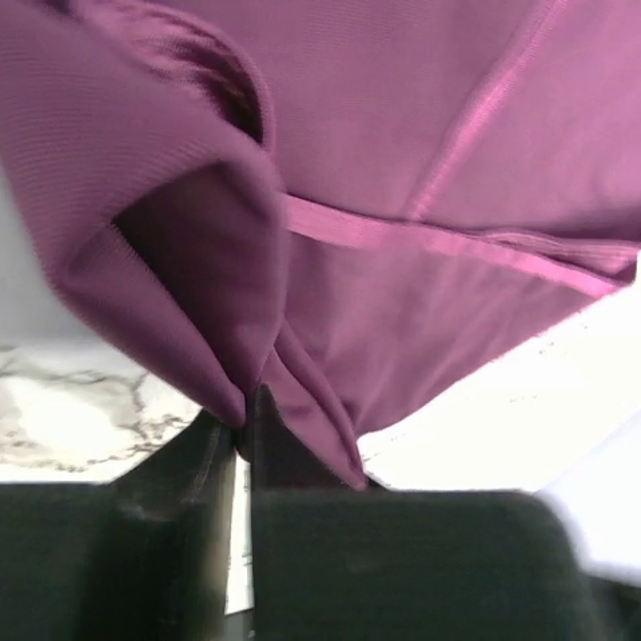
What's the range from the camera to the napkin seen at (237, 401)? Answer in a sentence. I'd estimate 123 mm.
